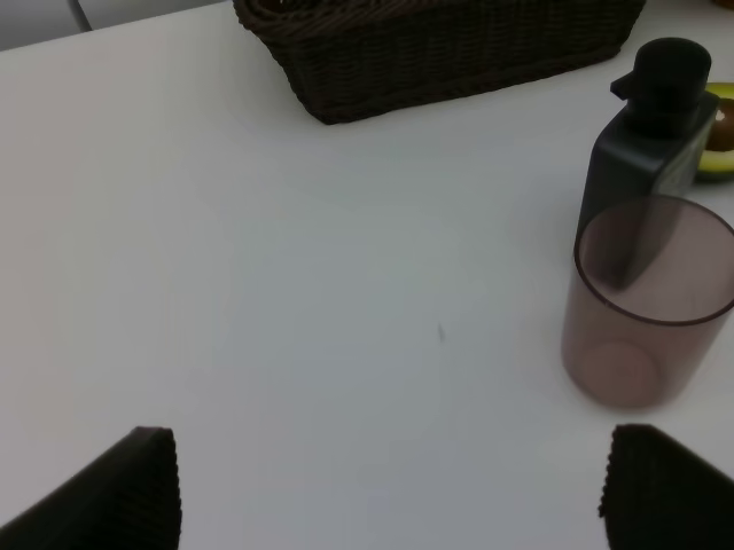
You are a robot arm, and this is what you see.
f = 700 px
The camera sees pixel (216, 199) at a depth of 18.5 inches.
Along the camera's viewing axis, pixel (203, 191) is 18.7 inches out.
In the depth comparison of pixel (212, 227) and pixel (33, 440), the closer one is pixel (33, 440).
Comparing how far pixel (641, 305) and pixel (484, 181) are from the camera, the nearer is pixel (641, 305).
